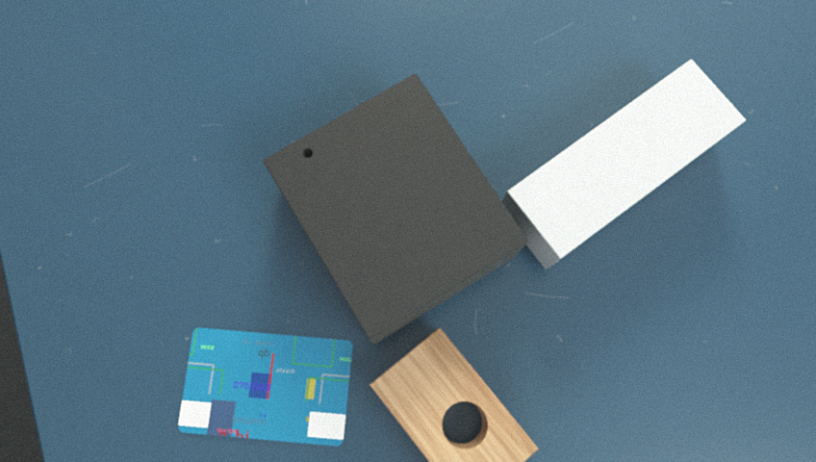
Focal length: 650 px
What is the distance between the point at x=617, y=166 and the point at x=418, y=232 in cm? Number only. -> 10.9
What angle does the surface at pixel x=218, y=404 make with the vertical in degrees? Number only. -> 90
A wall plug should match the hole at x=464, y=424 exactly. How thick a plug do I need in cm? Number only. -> 2.2
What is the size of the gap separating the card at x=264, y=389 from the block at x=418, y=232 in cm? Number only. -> 1.0
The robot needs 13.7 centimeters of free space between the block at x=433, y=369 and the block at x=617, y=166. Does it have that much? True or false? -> false
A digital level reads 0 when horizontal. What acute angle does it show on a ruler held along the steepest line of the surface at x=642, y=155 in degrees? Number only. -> 0
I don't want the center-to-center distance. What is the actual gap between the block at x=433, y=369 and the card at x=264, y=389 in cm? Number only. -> 1.2
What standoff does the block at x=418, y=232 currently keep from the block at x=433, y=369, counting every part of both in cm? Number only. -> 1.1
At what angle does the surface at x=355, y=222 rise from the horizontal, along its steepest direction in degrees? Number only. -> 0
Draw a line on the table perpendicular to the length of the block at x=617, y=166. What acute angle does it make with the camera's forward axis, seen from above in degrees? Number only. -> 36
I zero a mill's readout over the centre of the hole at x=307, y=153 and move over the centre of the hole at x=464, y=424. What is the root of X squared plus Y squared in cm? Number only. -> 15.2
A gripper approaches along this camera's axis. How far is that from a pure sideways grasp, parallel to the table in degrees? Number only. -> 77
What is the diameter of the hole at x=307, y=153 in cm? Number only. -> 0.5
